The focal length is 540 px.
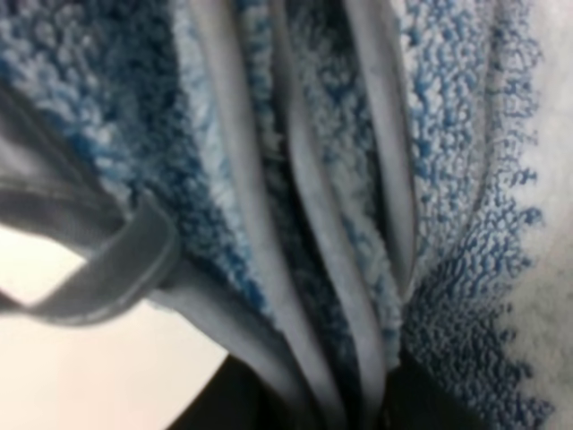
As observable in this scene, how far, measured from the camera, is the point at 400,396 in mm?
87

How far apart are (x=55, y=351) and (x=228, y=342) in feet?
0.51

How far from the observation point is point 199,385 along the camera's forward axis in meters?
0.21

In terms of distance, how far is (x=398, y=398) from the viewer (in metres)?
0.09

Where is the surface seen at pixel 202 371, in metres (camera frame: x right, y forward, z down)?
(-0.033, 0.214, 0.059)

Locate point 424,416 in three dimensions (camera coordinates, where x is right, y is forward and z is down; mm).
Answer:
(20, 81, 29)

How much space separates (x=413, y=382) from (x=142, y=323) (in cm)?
14.6

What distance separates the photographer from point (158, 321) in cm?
21.3

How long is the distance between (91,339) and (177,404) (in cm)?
4.2

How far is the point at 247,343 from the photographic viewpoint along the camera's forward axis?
87 mm

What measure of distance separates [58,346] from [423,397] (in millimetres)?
173

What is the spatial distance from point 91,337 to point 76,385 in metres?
0.02

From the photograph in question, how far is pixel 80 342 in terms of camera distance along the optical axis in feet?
0.71

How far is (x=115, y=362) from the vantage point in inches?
8.52

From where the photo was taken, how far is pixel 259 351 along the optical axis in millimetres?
87

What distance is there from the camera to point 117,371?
0.711 feet

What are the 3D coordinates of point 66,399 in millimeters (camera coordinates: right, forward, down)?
(-87, 220, 71)
